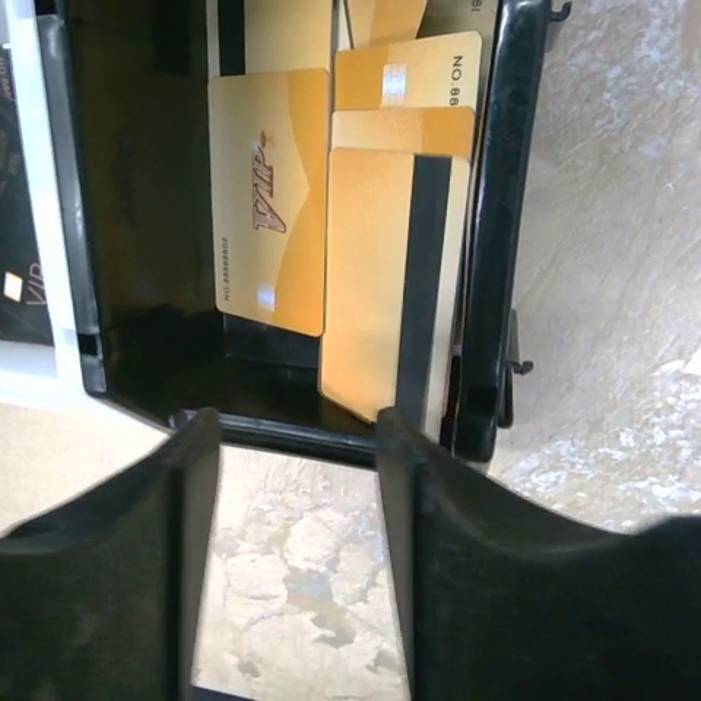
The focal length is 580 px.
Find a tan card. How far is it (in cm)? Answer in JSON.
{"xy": [267, 116], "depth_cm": 18.9}
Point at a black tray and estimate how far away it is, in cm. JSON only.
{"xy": [124, 64], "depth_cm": 16.1}
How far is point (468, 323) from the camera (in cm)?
13.1
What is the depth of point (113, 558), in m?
0.072
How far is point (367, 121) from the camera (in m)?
0.166
